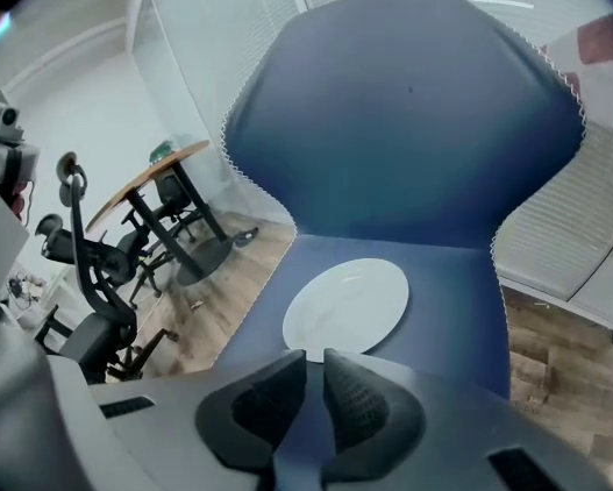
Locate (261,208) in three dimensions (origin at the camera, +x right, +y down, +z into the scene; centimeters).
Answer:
(-39.3, -32.1, 151.8)

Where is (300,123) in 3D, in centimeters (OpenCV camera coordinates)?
(-1.0, -17.5, 23.2)

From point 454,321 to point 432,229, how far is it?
0.139 metres

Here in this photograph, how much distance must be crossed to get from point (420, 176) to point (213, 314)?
110.0cm

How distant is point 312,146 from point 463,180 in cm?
21.0

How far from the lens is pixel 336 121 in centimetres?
21.3

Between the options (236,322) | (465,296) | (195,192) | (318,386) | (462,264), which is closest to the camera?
(318,386)

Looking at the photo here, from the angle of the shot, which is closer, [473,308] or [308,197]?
[473,308]

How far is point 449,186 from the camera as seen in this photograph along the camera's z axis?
0.188 m

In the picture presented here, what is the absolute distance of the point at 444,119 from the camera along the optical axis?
0.148 meters

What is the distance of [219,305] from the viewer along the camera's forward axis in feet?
3.135

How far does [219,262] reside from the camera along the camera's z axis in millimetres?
1290

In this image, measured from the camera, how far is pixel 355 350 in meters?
0.182

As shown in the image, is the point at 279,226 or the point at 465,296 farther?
the point at 279,226

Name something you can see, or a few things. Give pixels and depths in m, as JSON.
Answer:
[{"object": "plate", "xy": [346, 304], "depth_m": 0.231}]

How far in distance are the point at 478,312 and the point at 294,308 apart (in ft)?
0.865

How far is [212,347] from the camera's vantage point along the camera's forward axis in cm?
74.8

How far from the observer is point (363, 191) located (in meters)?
0.257
